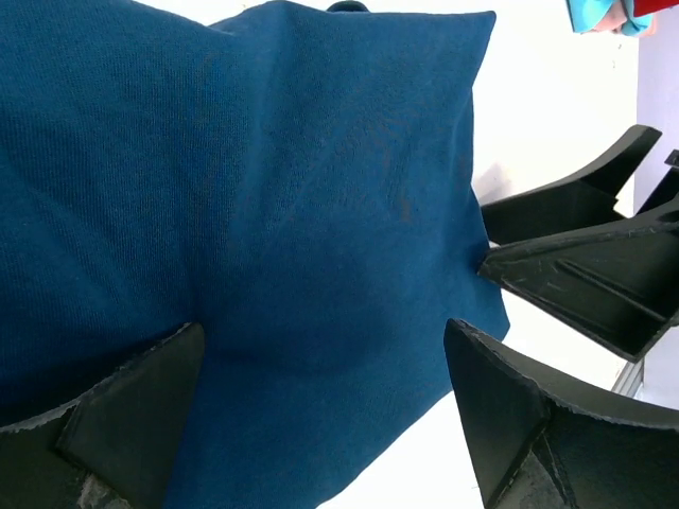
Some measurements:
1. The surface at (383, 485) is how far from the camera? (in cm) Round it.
Approximately 25 cm
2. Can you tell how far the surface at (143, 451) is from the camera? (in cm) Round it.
Approximately 10 cm
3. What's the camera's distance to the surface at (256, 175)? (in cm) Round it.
Approximately 14 cm
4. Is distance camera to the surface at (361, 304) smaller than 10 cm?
No
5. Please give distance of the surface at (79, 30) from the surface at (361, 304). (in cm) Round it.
Approximately 13 cm
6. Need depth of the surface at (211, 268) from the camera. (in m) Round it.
Approximately 0.14 m
